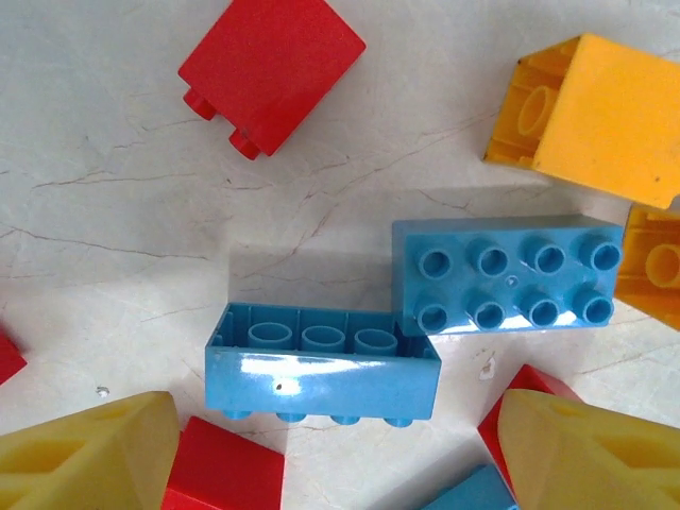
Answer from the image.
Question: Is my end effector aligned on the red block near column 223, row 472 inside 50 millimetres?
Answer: No.

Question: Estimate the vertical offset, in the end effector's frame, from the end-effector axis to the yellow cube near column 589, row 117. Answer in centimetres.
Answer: Shift 5.9 centimetres up.

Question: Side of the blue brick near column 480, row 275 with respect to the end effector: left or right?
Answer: The blue brick near column 480, row 275? right.

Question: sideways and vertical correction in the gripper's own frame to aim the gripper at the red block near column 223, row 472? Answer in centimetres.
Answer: It's 3.6 centimetres left and 4.8 centimetres down.

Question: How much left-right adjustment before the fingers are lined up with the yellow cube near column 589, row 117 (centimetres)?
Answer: Maybe 5.9 centimetres right.

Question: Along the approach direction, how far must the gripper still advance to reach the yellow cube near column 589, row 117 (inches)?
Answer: Estimated 1.3 inches.

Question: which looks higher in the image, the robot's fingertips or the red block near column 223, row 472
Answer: The robot's fingertips are higher in the image.

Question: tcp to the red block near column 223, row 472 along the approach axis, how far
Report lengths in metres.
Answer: 0.021 metres forward.

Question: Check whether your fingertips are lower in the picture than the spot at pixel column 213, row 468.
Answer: No.

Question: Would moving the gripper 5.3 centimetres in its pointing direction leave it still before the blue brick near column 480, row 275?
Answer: No.

